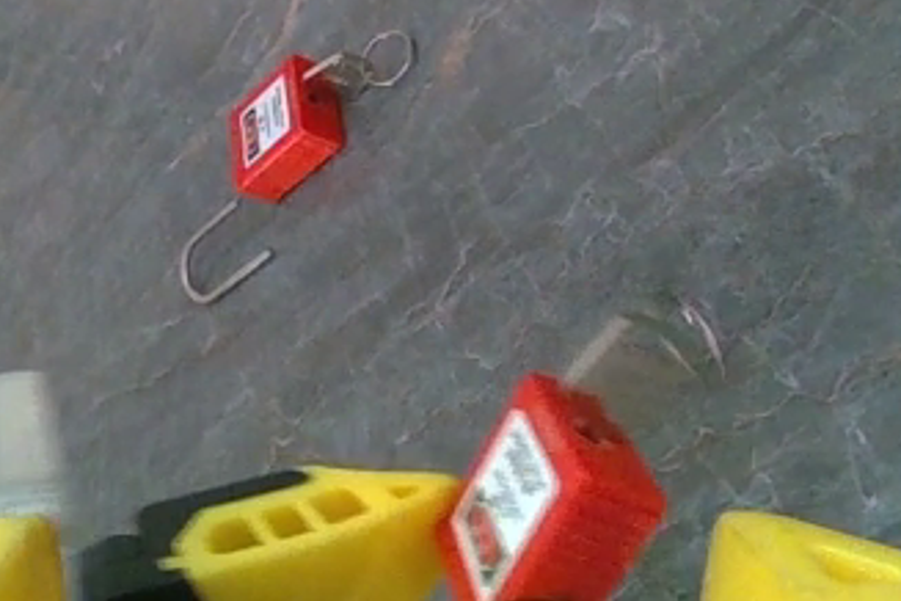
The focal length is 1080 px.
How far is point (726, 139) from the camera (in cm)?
28.1
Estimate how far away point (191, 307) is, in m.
0.454
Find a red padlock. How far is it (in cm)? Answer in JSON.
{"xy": [563, 503], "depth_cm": 19.5}
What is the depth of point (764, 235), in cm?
26.4
